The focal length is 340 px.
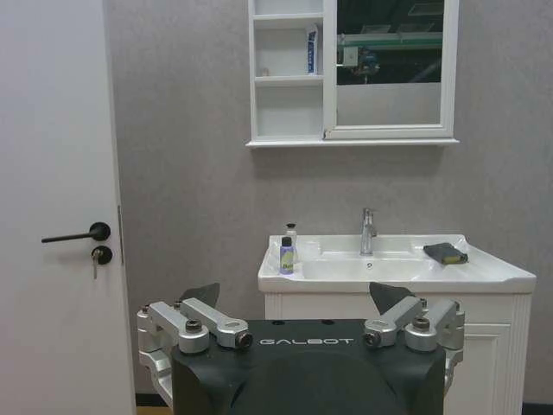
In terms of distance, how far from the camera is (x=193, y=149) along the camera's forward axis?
4.475 feet

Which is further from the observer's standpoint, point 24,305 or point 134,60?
point 134,60

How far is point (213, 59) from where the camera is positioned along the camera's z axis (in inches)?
51.49

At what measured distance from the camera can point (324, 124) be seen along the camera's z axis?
122.3cm

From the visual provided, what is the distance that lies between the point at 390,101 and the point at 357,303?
2.410 feet

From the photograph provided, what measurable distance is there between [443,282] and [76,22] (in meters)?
1.17

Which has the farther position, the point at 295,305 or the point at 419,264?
the point at 419,264

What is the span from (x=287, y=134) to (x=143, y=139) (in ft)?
1.90

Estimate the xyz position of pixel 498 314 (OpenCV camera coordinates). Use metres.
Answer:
(0.663, 0.307, 1.014)

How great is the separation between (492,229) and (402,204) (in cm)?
37.9

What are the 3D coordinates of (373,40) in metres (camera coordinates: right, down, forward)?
(0.340, -0.611, 1.203)

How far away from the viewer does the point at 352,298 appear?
3.173ft

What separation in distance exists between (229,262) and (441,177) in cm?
91.9

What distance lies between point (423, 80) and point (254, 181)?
726 mm

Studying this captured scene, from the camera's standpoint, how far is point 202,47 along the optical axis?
130.3 centimetres

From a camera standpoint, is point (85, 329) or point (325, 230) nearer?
point (85, 329)

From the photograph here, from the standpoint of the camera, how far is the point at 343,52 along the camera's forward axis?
1208mm

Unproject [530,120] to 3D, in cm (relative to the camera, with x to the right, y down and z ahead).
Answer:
(96.3, -35.0, 129.0)

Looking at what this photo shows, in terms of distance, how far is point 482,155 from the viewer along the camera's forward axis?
1.32m

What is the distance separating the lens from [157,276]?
1.44 meters

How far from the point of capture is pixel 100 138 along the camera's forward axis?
856 mm
